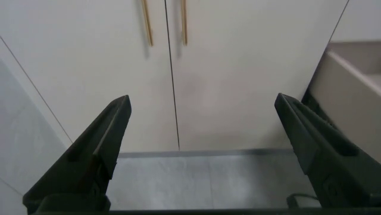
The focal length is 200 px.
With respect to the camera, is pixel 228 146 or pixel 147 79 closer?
pixel 147 79

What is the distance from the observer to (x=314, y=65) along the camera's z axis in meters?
0.546

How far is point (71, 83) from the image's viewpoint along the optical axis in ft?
1.783

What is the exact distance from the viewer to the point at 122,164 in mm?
879

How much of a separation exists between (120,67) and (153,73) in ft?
0.294

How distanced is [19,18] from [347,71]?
0.786 metres

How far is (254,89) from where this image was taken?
1.961 ft

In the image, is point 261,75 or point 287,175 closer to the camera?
point 261,75

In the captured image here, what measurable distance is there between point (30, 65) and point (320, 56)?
2.582ft

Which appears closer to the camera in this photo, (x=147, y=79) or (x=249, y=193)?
(x=147, y=79)

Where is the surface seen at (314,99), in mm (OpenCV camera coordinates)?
(390, -30, 600)

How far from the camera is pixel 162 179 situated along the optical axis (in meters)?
0.831

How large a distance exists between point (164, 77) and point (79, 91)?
258 mm

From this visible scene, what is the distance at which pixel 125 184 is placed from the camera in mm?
815

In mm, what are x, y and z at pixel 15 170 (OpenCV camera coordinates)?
(-483, 170, 516)

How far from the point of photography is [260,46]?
501mm

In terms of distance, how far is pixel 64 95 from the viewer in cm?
57.0

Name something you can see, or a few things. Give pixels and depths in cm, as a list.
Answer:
- cabinet doors [238, 78]: 56.6 cm
